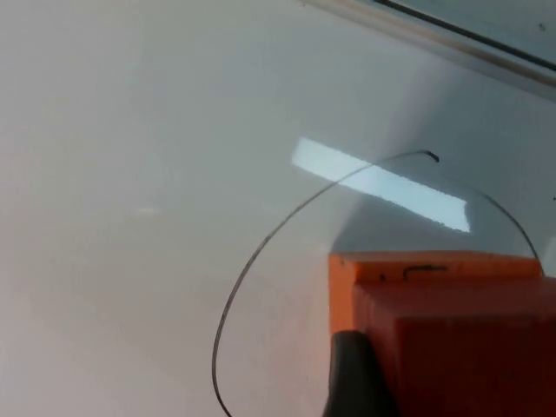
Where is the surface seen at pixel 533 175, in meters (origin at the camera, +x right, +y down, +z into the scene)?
(0.092, -0.015, 0.196)

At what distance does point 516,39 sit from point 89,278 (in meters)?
0.179

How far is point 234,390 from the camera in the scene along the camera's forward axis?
19.3 cm

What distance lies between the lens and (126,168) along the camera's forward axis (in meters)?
0.191

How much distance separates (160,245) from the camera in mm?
192

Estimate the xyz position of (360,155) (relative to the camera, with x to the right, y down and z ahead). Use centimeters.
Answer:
(2.9, -2.3, 19.3)

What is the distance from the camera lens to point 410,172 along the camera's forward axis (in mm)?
194

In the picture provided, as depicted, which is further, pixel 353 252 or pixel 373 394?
pixel 353 252

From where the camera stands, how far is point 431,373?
10.5 cm

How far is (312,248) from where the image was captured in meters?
0.193

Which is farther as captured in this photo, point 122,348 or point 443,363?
point 122,348

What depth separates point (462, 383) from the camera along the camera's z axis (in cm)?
10.4

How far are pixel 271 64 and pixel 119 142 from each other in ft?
0.200

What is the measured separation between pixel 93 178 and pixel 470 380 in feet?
0.469

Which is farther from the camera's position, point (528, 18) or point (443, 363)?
point (528, 18)

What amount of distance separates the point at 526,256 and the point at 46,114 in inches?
7.09

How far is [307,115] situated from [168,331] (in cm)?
9.3

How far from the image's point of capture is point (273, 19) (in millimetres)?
192

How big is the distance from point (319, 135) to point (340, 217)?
0.102 ft

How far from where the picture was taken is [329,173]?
193mm

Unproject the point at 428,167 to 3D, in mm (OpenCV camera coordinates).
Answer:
(54, -18, 194)
